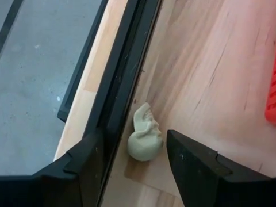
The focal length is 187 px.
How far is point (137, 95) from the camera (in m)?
0.12
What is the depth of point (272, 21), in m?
0.11
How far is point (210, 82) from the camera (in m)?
0.11
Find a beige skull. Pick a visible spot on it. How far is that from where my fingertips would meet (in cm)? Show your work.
Where the fingertips would meet: at (138, 138), depth ~ 11.0 cm
Beige skull: at (144, 139), depth ~ 10.4 cm
Forward = object depth - fingertip depth = 10.4 - 11.0 = -0.6 cm
Right of the fingertips ~ 0.3 cm
Down from the fingertips ~ 0.0 cm
Straight-line distance = sqrt(forward**2 + right**2 + down**2) = sqrt((-0.6)**2 + 0.3**2 + 0.0**2) = 0.7 cm
